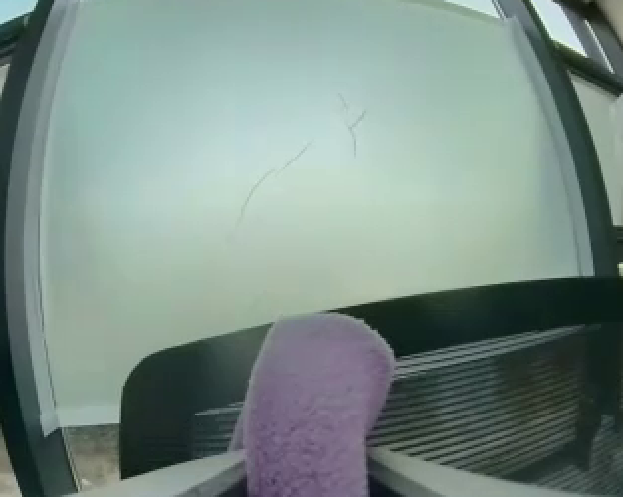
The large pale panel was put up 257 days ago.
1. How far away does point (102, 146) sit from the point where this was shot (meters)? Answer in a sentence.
Measured from the camera, point (102, 146) is 0.642 meters away.
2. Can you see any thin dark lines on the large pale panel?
Yes, there are some.
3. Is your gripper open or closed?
It is closed around the purple thing.
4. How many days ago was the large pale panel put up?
It was put up 257 days ago.
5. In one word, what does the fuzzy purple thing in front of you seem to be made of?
Fabric
